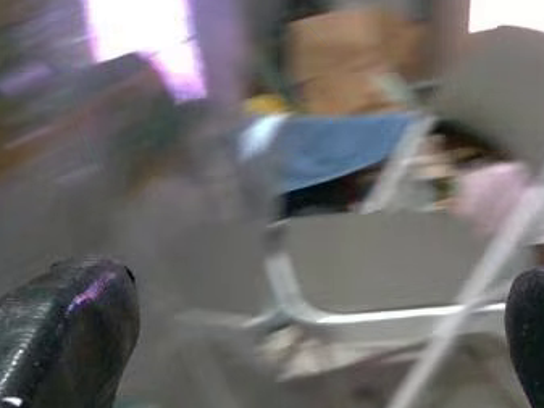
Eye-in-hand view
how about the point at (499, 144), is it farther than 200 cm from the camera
No

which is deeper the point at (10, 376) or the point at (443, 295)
point at (443, 295)

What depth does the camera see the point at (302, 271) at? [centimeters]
98.4

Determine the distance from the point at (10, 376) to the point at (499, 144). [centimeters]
95.6

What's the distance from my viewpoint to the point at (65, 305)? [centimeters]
7.6

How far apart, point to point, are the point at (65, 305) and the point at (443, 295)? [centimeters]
88.9

